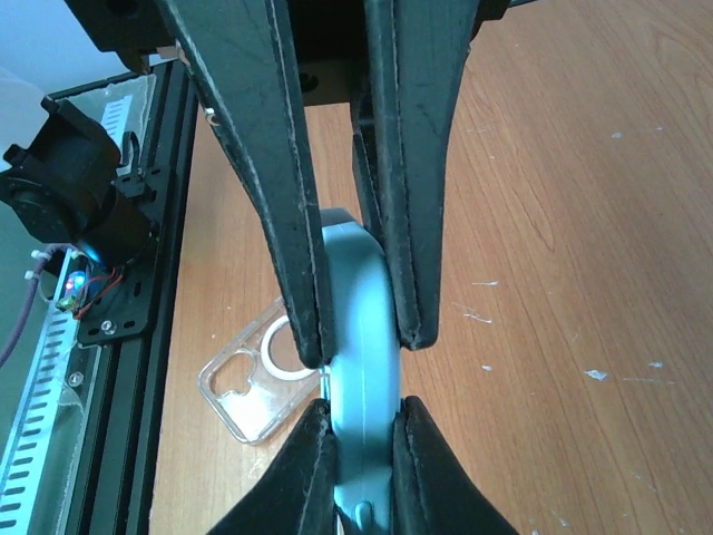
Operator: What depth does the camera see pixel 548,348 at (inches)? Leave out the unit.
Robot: 12
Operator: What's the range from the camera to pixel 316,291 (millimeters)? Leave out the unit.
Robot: 71
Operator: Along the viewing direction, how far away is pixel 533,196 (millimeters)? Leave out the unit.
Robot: 369
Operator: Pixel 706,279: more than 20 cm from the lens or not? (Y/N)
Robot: Y
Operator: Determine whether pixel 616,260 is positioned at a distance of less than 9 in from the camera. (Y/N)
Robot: N
